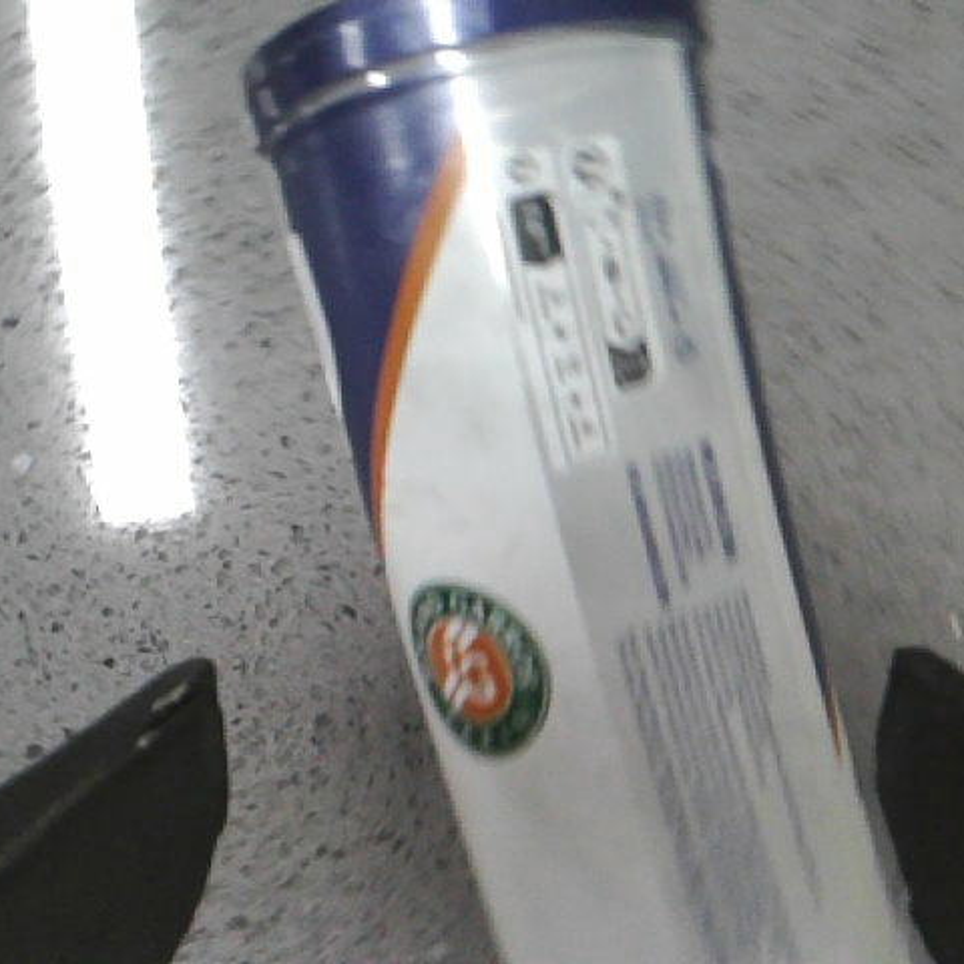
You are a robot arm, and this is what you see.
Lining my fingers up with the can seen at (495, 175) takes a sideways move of 11 millimetres left.
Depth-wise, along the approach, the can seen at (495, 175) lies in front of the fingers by 41 millimetres.
